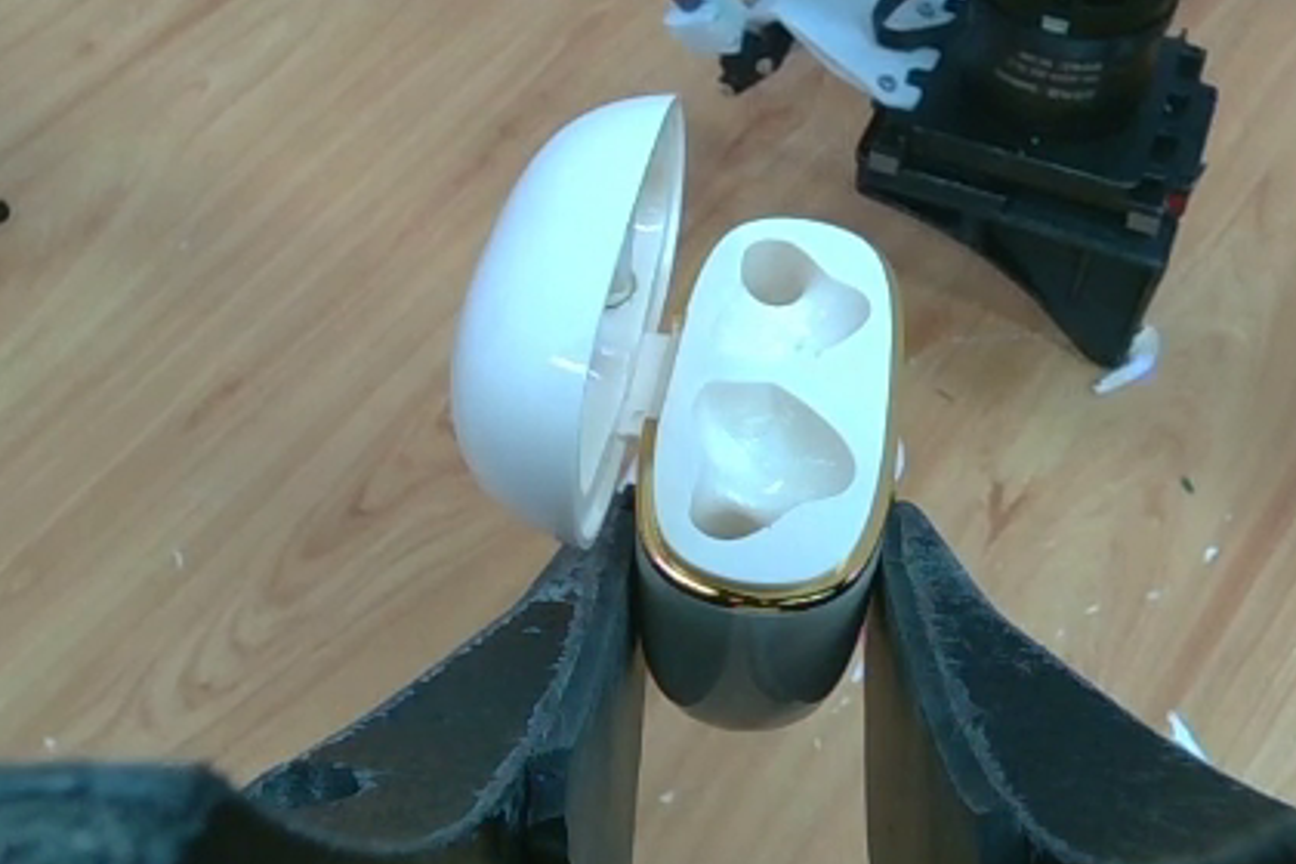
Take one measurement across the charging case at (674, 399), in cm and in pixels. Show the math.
Actual size: about 4.2 cm
Endpoints: (482, 257), (879, 552)
Size in pixels = sqrt((879 - 482)^2 + (552 - 257)^2) = 495 px
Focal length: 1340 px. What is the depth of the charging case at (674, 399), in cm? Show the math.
Distance = focal length * actual size / size in pixels = 1340 * 4.2 / 495 = 11.4 cm
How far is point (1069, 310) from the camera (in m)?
0.457
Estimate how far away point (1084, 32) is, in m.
0.366
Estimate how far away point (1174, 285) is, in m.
0.501
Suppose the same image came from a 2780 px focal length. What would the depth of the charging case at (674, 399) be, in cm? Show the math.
Distance = focal length * actual size / size in pixels = 2780 * 4.2 / 495 = 23.6 cm
